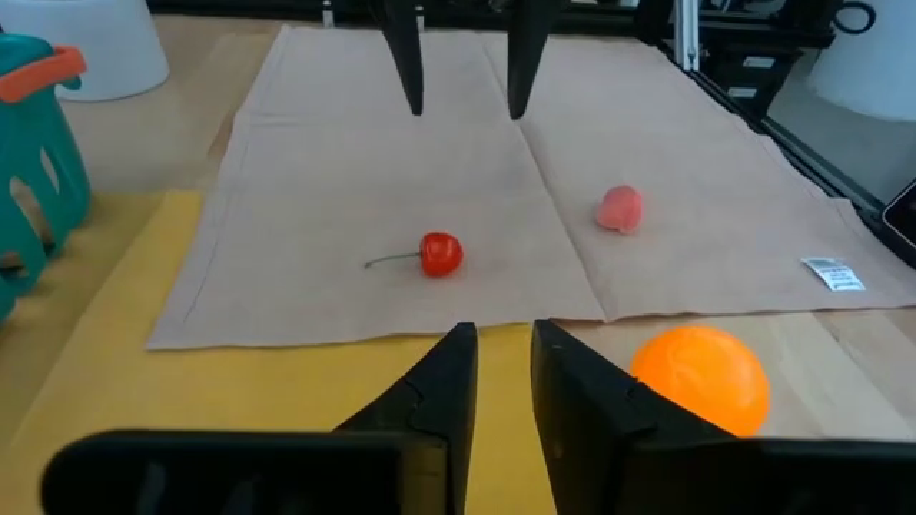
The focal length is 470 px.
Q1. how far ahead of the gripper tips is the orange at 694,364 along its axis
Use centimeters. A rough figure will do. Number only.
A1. 6

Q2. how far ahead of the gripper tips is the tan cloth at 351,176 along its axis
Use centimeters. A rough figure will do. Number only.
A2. 23

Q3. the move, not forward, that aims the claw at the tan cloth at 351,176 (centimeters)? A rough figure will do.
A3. 9 left / 0 up

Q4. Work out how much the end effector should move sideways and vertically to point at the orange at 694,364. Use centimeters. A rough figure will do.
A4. 8 right / 5 down

